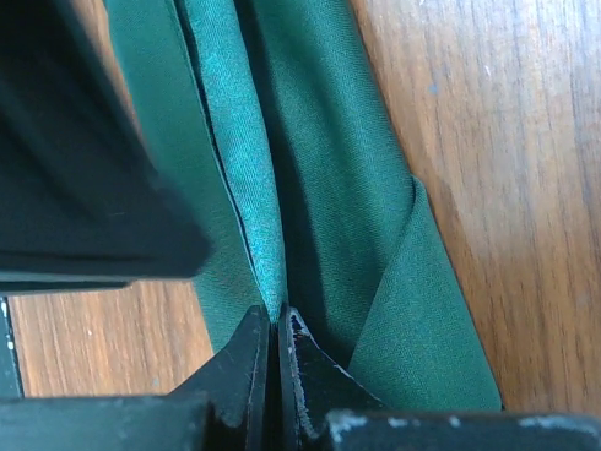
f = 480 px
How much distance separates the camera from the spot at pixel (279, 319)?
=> about 13.0 cm
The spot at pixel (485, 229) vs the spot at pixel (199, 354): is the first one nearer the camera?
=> yes
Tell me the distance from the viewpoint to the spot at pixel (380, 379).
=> about 14.7 cm
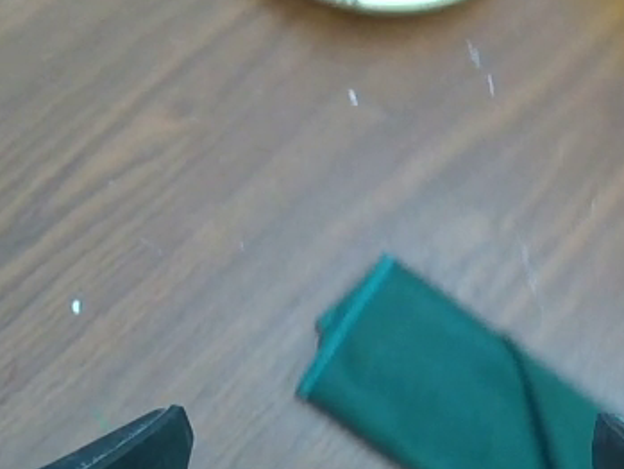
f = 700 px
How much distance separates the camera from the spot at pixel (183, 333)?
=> about 37.0 cm
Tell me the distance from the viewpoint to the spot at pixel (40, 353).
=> about 36.5 cm
